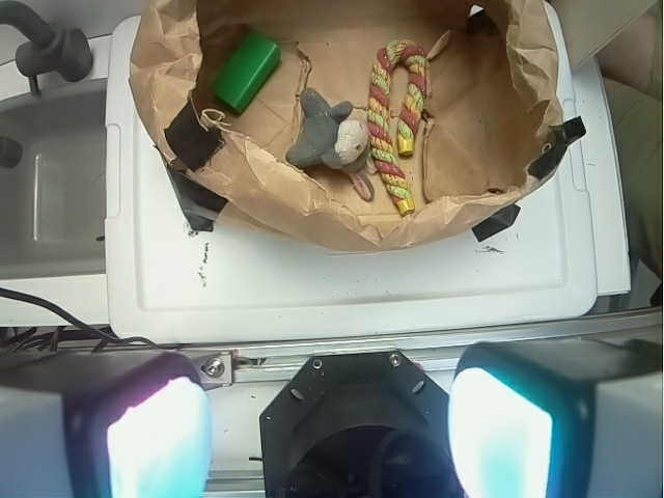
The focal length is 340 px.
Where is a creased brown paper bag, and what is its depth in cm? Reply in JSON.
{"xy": [492, 109], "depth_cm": 27.6}
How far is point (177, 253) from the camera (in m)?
0.28
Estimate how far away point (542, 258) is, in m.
0.28
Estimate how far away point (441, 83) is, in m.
0.28
